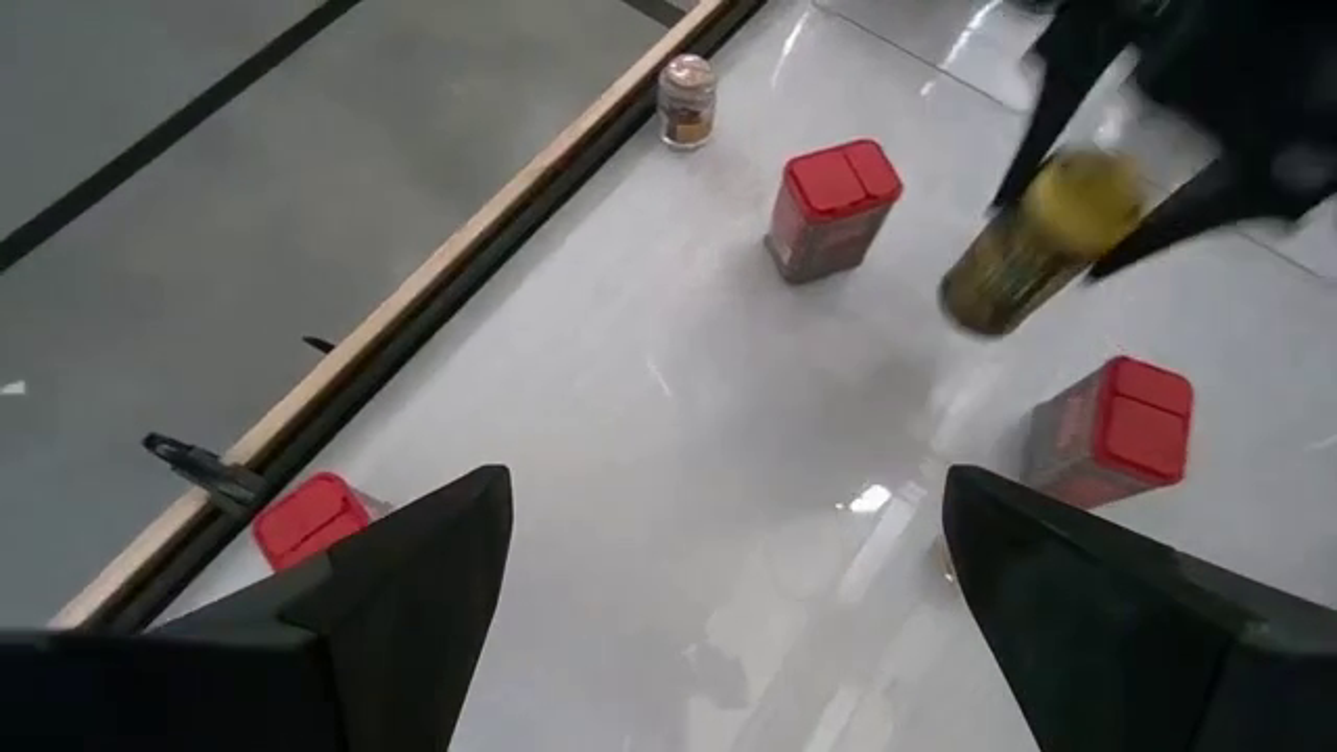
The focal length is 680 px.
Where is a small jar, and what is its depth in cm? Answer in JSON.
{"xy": [684, 76], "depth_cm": 46.2}
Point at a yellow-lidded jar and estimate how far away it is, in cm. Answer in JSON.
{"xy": [1047, 237], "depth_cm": 29.4}
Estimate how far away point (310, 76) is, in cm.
164.1
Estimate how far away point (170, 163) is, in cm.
153.6
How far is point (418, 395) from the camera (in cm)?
43.6
